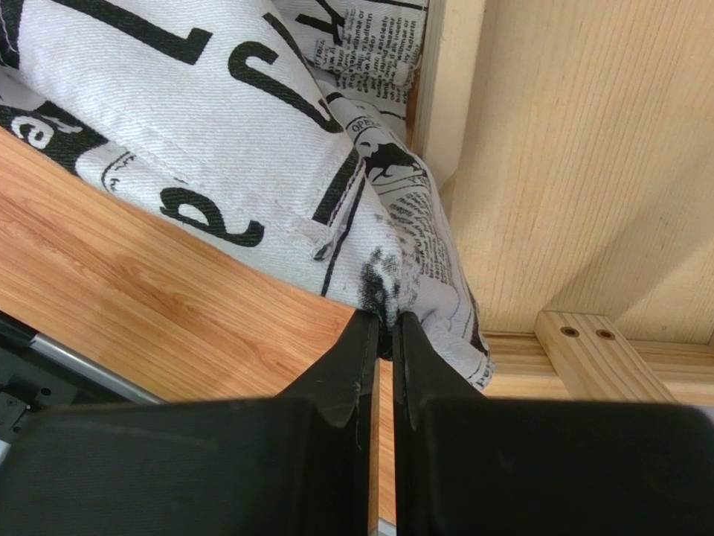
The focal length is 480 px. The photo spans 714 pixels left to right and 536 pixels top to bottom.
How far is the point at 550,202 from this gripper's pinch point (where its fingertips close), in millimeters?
169

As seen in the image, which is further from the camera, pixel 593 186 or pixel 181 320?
pixel 181 320

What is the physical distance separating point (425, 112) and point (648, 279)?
18.8 cm

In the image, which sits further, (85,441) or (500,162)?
(500,162)

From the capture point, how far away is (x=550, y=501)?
2.9 cm

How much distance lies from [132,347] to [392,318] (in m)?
0.244

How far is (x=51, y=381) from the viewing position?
323mm

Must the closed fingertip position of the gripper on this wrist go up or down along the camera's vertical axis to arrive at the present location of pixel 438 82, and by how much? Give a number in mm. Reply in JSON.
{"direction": "up", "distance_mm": 96}

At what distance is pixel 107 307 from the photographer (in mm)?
305

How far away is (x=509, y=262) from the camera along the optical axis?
288 mm

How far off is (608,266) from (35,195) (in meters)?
0.337

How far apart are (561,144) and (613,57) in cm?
5.0

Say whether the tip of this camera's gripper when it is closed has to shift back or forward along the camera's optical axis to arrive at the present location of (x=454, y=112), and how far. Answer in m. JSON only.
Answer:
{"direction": "forward", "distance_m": 0.058}

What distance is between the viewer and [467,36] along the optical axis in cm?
19.5

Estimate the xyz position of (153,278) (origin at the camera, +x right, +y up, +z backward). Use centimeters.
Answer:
(-12.1, -0.6, -29.7)

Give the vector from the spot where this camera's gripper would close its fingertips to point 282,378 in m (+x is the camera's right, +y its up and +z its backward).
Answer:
(-0.059, -0.058, -0.178)

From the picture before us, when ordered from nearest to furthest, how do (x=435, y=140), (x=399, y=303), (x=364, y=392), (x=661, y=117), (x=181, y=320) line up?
(x=364, y=392) < (x=399, y=303) < (x=435, y=140) < (x=661, y=117) < (x=181, y=320)

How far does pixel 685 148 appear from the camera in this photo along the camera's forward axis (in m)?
0.258

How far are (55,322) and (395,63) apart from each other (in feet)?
0.843

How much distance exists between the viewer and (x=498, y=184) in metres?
0.268

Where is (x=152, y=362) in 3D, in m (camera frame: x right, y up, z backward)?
(-0.133, -0.062, -0.322)

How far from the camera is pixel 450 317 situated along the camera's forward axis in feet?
0.489

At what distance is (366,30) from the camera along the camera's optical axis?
23.1cm

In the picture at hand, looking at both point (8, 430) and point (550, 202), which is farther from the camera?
point (8, 430)

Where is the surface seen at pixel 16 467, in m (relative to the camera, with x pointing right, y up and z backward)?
(-0.023, -0.013, -0.034)

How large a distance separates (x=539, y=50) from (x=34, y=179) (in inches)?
10.96

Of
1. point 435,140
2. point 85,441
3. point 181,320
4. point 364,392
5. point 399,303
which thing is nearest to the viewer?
point 85,441
